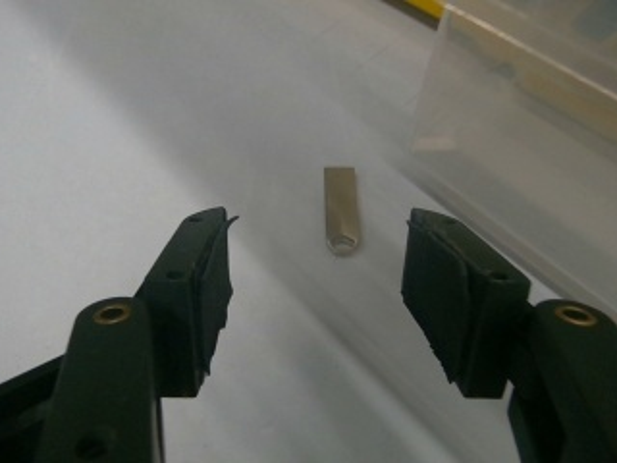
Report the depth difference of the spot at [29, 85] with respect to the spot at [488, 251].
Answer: roughly 11.4 cm
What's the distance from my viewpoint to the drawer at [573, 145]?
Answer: roughly 18.4 cm
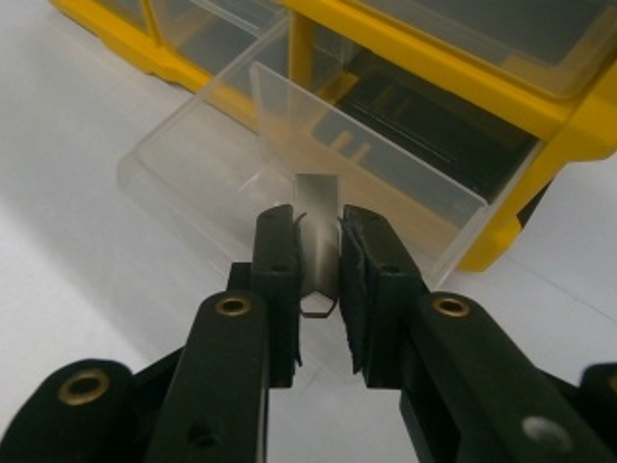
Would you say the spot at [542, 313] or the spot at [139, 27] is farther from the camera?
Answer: the spot at [139, 27]
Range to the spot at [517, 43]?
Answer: roughly 14.1 cm
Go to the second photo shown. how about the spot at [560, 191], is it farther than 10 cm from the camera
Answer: yes
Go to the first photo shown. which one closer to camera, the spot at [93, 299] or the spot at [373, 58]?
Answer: the spot at [93, 299]
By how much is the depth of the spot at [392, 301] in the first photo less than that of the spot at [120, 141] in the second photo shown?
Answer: 13.3 cm
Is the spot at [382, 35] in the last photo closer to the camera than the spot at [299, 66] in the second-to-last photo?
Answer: yes
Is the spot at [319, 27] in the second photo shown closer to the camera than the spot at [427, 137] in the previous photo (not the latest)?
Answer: no
